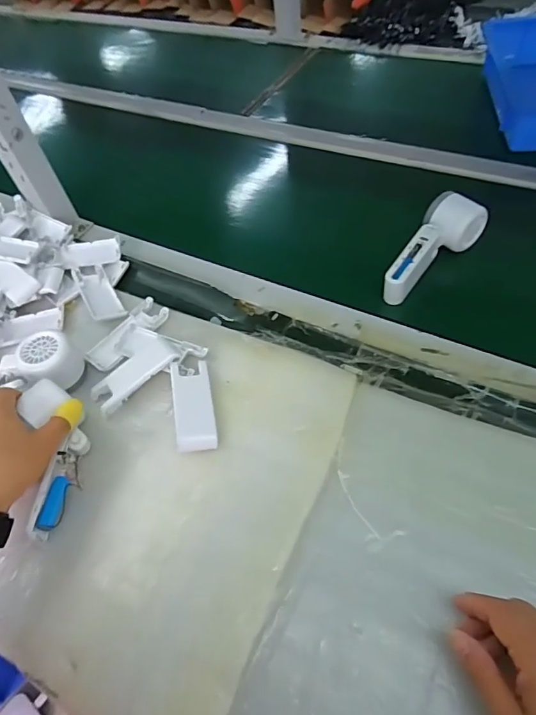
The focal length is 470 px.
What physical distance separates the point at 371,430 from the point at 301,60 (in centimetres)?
87.1

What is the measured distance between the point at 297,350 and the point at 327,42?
799 millimetres

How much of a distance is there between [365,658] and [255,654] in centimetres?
8.2

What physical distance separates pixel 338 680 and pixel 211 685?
93 millimetres

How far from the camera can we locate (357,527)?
0.398 metres

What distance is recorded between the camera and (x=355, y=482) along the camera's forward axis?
41.9 centimetres

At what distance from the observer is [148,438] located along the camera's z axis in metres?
0.467

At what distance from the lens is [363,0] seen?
98.9 centimetres

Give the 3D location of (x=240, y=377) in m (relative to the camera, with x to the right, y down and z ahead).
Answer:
(-0.029, 0.021, 0.493)

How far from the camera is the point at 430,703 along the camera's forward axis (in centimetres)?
32.4

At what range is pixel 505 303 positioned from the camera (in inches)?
39.10

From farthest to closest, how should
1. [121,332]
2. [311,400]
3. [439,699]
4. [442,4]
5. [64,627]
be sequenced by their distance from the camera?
[442,4], [121,332], [311,400], [64,627], [439,699]

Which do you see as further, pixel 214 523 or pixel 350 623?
pixel 214 523

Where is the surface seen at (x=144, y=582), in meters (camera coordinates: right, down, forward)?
(-0.102, 0.187, 0.388)

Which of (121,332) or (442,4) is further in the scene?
(442,4)

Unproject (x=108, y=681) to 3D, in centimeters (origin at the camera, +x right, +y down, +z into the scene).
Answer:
(-12.0, 24.3, 35.0)

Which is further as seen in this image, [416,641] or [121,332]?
[121,332]

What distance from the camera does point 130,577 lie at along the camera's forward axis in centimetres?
39.2

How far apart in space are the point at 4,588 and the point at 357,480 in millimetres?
315

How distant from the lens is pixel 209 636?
35.9 cm

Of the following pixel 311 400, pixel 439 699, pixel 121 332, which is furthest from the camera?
pixel 121 332

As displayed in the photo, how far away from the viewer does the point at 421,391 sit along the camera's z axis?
1.535 ft
